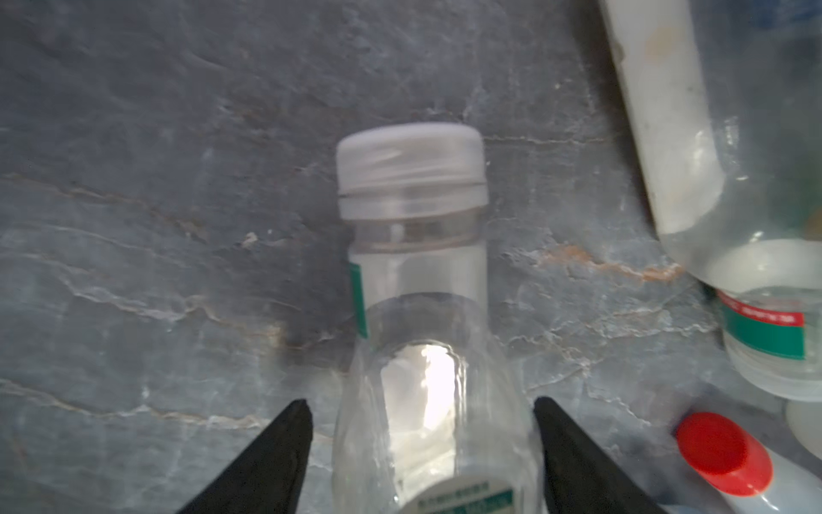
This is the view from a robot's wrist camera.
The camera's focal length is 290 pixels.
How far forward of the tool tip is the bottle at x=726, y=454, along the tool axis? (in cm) 2.3
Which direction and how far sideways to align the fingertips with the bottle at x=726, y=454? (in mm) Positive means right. 155
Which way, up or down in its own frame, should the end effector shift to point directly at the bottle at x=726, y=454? down
